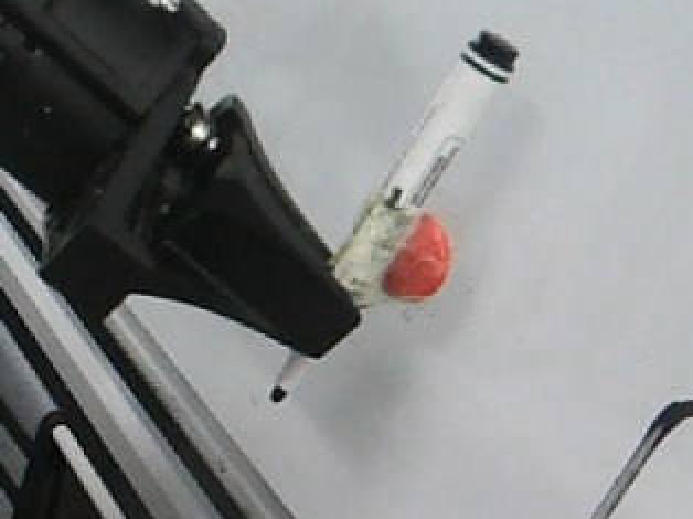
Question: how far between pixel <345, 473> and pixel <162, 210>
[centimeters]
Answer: roughly 15.8 cm

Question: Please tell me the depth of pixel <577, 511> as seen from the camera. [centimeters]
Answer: roughly 32.0 cm

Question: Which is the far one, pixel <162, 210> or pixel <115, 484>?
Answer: pixel <115, 484>

